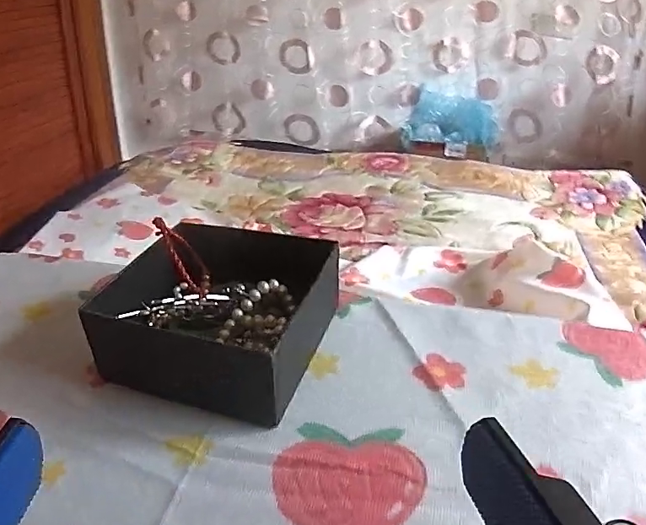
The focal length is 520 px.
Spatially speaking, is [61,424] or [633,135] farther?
[633,135]

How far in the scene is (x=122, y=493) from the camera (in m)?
0.238

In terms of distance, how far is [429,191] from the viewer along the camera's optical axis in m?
1.306

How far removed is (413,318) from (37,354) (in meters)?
0.279

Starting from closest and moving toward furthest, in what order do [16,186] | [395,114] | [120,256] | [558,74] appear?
[120,256]
[16,186]
[558,74]
[395,114]

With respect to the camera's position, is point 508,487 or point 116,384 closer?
point 508,487

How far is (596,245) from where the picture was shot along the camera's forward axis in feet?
3.496

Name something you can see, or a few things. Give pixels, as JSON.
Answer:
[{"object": "red cord", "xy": [181, 252]}]

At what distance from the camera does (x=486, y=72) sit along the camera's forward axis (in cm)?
194.8

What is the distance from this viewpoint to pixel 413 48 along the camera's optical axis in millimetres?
1966

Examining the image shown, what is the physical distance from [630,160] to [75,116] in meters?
2.095

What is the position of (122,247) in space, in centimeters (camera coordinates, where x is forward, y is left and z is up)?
(97.7, 39.5, 3.1)

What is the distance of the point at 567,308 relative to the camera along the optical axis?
0.688 metres

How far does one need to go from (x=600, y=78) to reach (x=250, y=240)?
1980 millimetres

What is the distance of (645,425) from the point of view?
10.67 inches

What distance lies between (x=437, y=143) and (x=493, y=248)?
0.952 m

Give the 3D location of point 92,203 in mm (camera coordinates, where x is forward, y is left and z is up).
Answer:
(1108, 527, 139)

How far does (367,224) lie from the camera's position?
1161 mm
